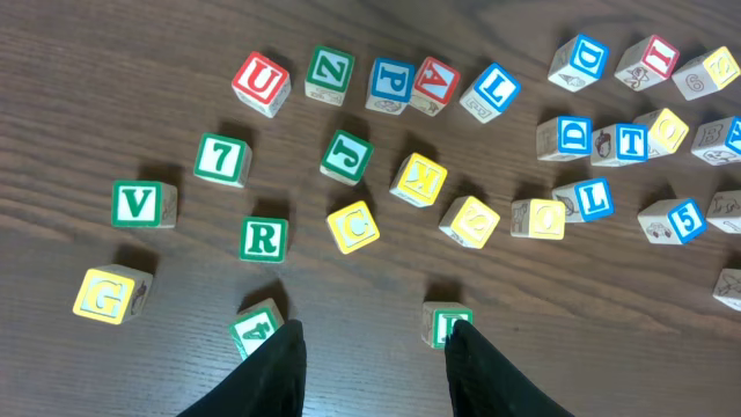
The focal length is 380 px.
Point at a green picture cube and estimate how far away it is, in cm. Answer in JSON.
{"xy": [349, 154], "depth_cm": 26.9}
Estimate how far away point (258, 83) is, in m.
0.262
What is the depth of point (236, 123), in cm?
28.7
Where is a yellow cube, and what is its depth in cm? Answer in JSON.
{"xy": [353, 229], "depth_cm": 26.7}
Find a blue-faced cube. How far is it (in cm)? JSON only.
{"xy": [580, 59], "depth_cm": 30.4}
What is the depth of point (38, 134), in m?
0.265
